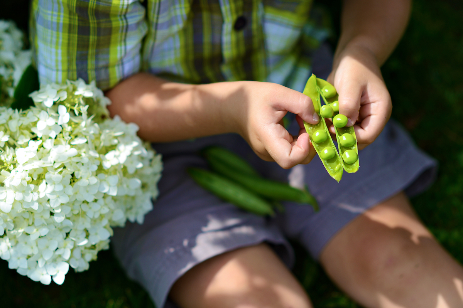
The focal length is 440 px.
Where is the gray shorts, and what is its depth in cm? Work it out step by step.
Pixel: (234, 227)
Opposite edges: (114, 246), (435, 162)
Apparent span = √((435 - 114)² + (246 - 162)²) = 332 px
True span ≈ 30.0 cm
Distance from the camera = focal length × true span / apparent span = 440 × 30.0 / 332 = 39.8 cm
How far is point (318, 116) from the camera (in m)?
0.295
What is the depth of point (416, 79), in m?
0.545
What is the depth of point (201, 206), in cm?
39.3
